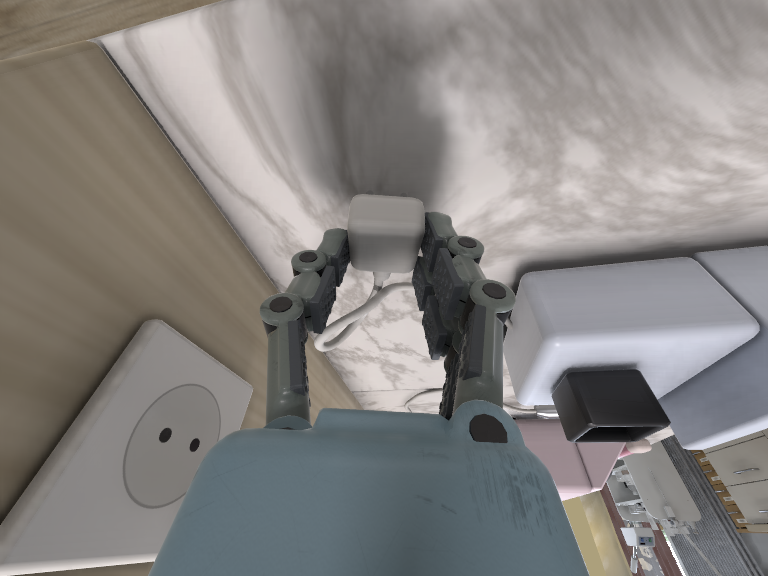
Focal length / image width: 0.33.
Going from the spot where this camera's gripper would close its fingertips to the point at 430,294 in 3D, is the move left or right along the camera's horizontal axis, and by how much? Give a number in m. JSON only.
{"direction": "right", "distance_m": 0.023}

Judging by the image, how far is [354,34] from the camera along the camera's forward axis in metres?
0.12

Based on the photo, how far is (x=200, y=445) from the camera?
0.465 feet

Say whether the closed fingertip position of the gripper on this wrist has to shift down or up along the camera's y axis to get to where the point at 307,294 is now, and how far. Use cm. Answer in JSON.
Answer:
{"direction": "down", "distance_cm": 1.9}

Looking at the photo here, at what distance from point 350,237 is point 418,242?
0.03 meters

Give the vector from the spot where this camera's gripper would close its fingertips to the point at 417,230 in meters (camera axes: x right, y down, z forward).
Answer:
(0.015, -0.009, -0.021)

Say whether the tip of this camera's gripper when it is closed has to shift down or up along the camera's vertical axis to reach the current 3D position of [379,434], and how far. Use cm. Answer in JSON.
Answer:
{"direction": "down", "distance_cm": 4.7}

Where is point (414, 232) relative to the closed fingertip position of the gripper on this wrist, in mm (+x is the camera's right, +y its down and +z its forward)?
(14, -8, -21)

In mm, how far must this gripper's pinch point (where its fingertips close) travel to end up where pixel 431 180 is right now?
60

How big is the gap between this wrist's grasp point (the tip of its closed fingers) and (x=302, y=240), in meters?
0.09

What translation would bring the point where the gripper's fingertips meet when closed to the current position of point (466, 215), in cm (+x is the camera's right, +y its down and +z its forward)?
(5.5, -3.1, 4.0)

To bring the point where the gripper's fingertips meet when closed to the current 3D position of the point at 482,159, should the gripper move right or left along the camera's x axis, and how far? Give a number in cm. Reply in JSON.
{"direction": "right", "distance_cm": 5.5}

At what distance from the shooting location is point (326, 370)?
336 millimetres

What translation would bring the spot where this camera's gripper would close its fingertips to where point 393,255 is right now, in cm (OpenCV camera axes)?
(0.5, 0.1, -0.8)

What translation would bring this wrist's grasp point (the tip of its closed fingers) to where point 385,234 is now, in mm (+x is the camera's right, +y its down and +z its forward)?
(1, -7, -21)

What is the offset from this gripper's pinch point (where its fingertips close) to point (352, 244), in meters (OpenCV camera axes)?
(-0.015, -0.004, -0.012)

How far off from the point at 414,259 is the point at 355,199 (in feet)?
0.14

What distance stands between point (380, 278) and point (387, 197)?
5.3 cm

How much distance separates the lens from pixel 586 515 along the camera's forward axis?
4216 mm

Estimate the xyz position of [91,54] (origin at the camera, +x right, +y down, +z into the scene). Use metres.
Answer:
(-0.124, -0.099, 0.119)
